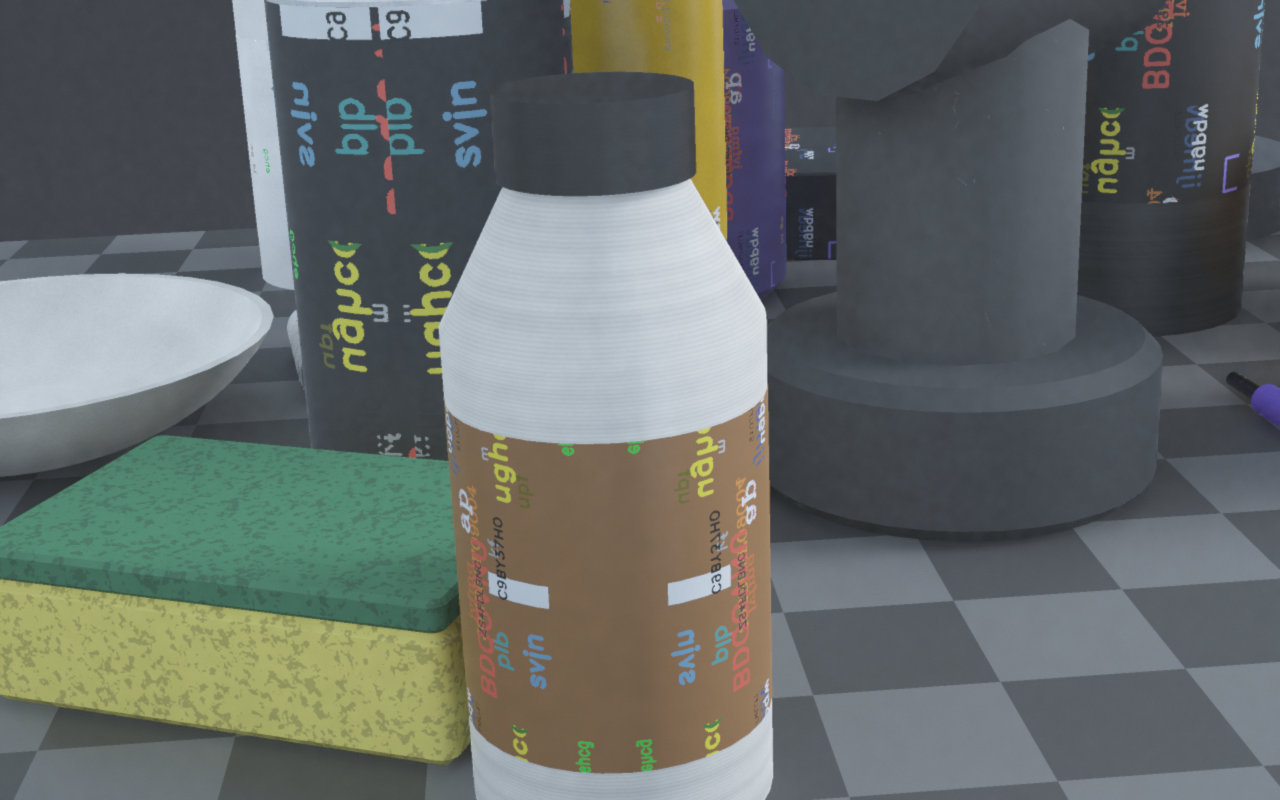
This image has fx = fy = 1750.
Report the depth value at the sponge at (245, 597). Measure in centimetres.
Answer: About 29.7 cm.
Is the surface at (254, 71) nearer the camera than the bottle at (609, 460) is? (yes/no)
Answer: No.
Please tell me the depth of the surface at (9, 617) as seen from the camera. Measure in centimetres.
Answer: Close to 31.7 cm.
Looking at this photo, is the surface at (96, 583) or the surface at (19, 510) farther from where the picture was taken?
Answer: The surface at (19, 510).
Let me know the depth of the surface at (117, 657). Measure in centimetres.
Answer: About 31.1 cm.
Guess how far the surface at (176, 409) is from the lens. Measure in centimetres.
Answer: Somewhere near 43.1 cm.
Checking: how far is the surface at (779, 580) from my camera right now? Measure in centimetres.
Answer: 36.3 cm from the camera.
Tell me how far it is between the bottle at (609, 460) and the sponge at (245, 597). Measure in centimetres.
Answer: I get 8.4 cm.
